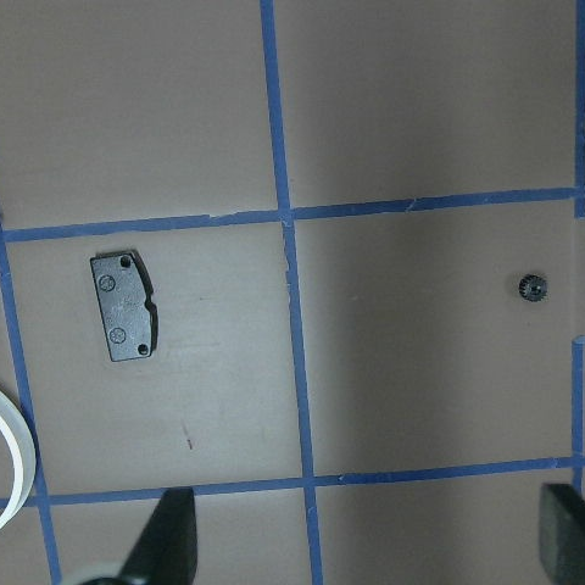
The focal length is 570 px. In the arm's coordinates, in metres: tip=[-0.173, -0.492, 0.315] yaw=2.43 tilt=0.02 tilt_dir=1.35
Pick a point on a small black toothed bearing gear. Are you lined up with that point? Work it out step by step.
Small black toothed bearing gear: pixel (531, 287)
Going straight down, the gripper lands at: (333, 311)
Error right in the image ≈ 0.166 m
Error up in the image ≈ 0.019 m
Image right, in the arm's axes = (cos(yaw), sin(yaw)) = (cos(2.43), sin(2.43)) = (-0.757, 0.653)
Image up, in the arm's axes = (-sin(yaw), cos(yaw)) = (-0.653, -0.757)
Move = error right * image right + error up * image up = 0.166 * (-0.757, 0.653) + 0.019 * (-0.653, -0.757) = (-0.138, 0.094) m
New position = tip + move = (-0.173, -0.492) + (-0.138, 0.094) = (-0.311, -0.398) m
Distance to move = sqrt((-0.138)^2 + 0.094^2) = 0.167 m
Lined up (within 0.02 m)? 0.167 >= 0.02, so no
